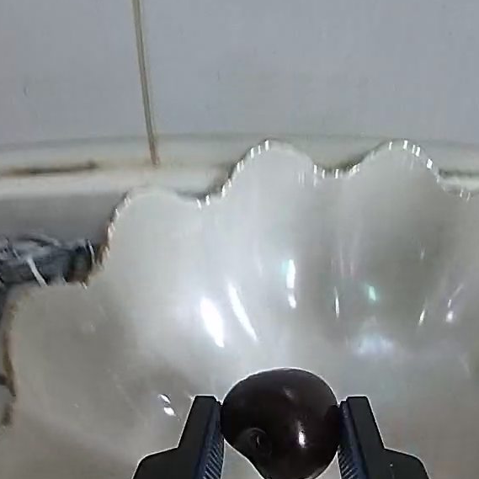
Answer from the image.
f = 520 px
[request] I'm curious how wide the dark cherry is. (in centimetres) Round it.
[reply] 3 cm
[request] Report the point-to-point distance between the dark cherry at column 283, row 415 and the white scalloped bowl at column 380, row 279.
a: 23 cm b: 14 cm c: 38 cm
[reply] b
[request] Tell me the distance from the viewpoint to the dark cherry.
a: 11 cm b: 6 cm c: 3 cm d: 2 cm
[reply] a
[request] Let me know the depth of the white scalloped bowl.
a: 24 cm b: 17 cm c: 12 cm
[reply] a
